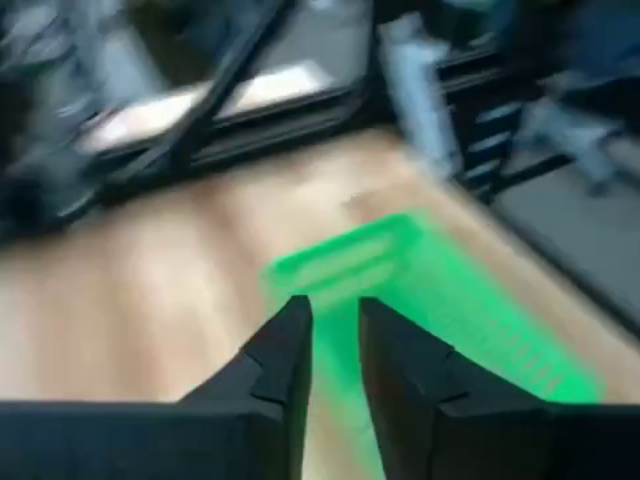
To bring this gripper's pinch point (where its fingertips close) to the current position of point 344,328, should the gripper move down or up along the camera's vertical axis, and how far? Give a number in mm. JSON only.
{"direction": "down", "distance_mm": 40}

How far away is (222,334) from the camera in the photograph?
0.956 ft

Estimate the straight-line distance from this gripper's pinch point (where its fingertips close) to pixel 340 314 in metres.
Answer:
0.195

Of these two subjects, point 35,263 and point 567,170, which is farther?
point 567,170

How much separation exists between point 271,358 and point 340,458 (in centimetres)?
19.5

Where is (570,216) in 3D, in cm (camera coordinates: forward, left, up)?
(167.7, -94.7, 8.8)

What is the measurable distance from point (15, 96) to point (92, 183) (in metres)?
0.092

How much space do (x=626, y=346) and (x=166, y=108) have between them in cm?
48.1

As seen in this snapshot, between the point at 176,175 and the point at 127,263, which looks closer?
the point at 127,263

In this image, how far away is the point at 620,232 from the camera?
1.618 metres

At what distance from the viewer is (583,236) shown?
5.256 ft

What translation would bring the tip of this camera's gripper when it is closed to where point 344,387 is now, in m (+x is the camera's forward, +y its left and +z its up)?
(0.159, -0.010, -0.072)

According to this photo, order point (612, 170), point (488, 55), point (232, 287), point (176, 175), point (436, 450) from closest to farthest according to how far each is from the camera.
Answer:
1. point (436, 450)
2. point (232, 287)
3. point (176, 175)
4. point (488, 55)
5. point (612, 170)

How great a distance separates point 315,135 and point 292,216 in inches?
4.53

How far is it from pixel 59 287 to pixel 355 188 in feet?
0.851

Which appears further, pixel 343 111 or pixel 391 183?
pixel 343 111

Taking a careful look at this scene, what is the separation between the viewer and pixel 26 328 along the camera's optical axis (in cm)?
29.2

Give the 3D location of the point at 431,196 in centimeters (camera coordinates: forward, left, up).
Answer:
(39.5, -10.0, 3.9)

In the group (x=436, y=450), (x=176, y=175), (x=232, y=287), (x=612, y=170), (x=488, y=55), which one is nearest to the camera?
(x=436, y=450)

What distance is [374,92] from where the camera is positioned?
0.445m

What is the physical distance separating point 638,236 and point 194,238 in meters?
1.766

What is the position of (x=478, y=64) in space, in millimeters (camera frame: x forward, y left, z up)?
(541, -194, 216)

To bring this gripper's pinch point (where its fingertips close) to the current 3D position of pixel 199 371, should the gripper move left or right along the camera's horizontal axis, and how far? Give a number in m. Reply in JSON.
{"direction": "left", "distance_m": 0.082}

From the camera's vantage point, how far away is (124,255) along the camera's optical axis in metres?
0.342

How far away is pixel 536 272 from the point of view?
333 mm

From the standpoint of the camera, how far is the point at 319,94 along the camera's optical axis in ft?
1.601

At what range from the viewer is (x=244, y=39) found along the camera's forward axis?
356 mm
